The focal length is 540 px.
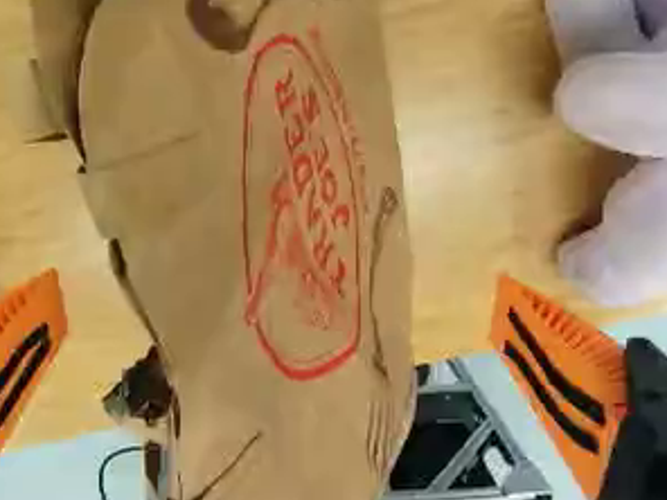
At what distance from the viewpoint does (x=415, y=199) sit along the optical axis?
486 millimetres

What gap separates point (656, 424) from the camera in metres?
0.125

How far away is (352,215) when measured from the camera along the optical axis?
1.223 ft

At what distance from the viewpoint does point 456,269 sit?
0.514 metres

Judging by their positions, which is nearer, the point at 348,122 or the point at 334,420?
the point at 334,420

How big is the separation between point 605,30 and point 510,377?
3.645 ft

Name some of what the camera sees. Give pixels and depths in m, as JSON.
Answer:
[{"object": "brown paper bag", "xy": [314, 154], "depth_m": 0.320}]

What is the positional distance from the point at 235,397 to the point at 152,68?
123 millimetres

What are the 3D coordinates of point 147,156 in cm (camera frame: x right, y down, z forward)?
(-5.7, -2.8, 15.8)

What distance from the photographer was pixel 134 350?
50.2cm

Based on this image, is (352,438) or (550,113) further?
(550,113)

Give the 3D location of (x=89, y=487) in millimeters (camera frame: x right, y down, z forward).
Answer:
(-610, 588, 1372)

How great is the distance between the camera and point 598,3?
405 millimetres

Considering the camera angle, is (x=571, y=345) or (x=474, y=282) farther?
(x=474, y=282)

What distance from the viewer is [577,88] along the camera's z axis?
1.290 feet

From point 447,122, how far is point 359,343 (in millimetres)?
228

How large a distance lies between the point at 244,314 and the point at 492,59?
34.5 cm

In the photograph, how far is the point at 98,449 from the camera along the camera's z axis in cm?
133.7
